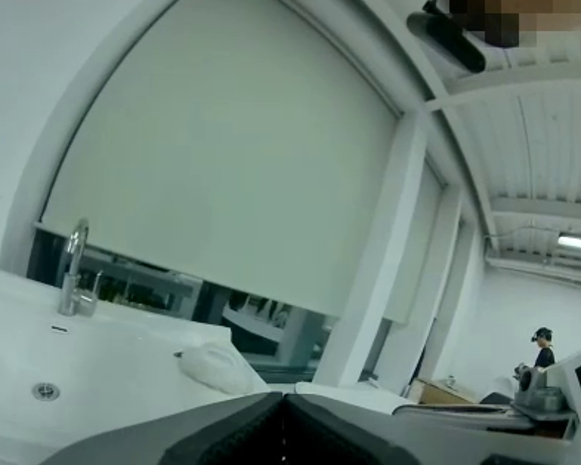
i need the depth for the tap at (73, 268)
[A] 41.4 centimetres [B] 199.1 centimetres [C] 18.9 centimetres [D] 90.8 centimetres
A
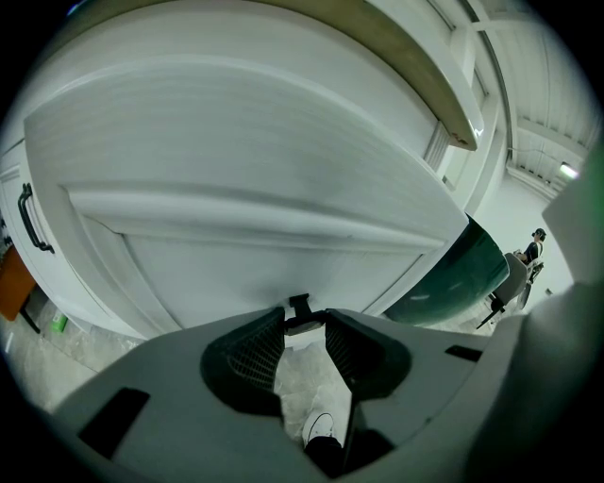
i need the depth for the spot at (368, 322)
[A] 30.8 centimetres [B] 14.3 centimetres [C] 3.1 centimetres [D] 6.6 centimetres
D
